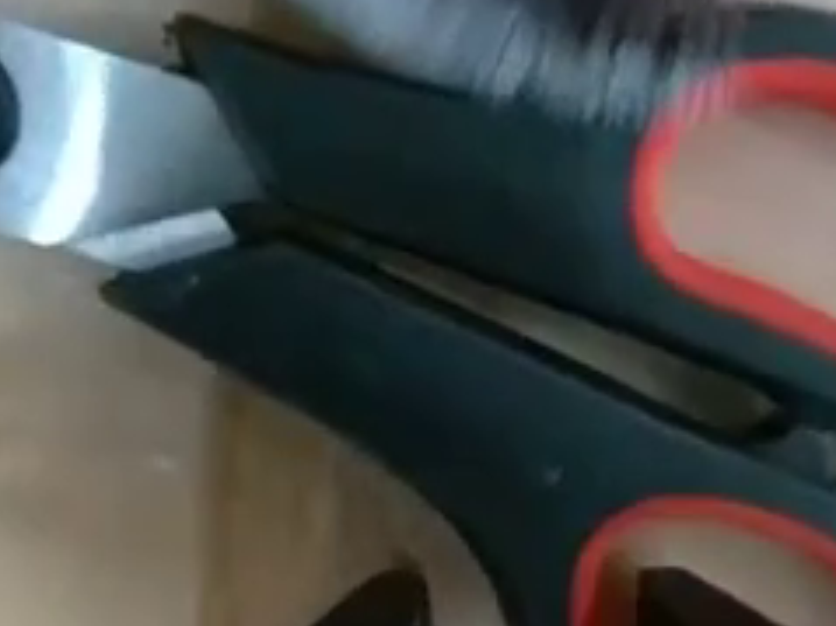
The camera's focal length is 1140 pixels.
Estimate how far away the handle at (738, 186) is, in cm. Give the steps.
Actual size ≈ 2.6 cm
Edge pixels: (663, 343), (821, 15)
Size in pixels = √((821 - 663)² + (343 - 15)²) = 364 px
Depth = focal length · actual size / size in pixels = 1140 · 2.6 / 364 = 8.1 cm
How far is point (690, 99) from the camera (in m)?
0.082
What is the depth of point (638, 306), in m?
0.086
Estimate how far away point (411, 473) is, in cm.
8.8
